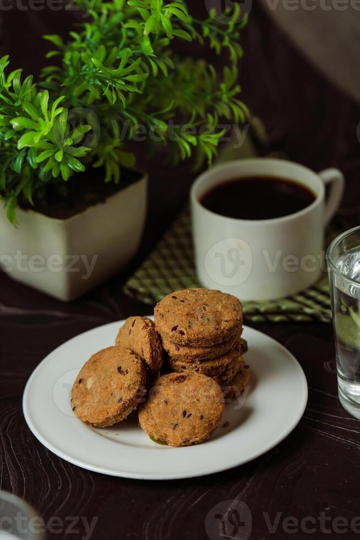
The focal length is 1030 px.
Say the depth of the green woven placemat located at <183, 276>.
A: 748 millimetres B: 360 millimetres
Answer: A
Say the depth of the white ceramic plate located at <135, 444>.
A: 584 millimetres B: 276 millimetres
Answer: A
Say the depth of the spot at pixel <179, 335>.
A: 3850 millimetres B: 2052 millimetres C: 1093 millimetres D: 583 millimetres
Answer: D
